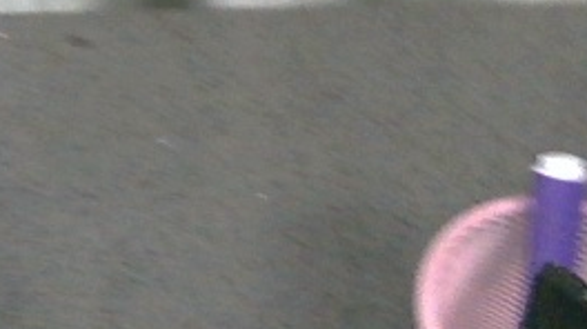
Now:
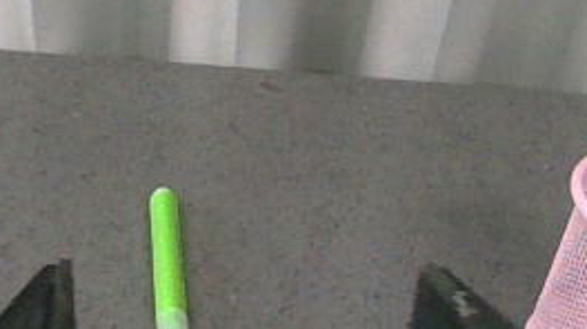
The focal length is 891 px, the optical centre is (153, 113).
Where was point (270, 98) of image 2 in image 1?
[79, 59]
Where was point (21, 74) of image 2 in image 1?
out of view
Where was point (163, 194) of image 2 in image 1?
out of view
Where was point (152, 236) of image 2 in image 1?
out of view
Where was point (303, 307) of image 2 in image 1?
out of view
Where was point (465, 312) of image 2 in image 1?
on the gripper
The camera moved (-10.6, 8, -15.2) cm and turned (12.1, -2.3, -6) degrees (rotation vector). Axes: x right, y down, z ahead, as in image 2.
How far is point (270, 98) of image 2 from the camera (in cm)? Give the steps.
In image 1: (79, 59)
Lens distortion: small
With the camera's turn undone = (79, 59) rotated by (-12.1, 2.3, 6) degrees = (111, 242)
Parallax in x = 111 - 270 = -159 px
Pixels from centre = 111 - 153 = -42 px
Depth = (focal length · move right - pixels from centre · move ahead) / parallax = (891 · (-10.6) - (-42) · (-15.2)) / (-159) = (-9444.6 - 638.4) / (-159) = -10083 / (-159) = 63.4 cm
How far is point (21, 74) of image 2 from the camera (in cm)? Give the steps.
In image 1: out of view, so can't triangulate
Depth ≈ 65.3 cm
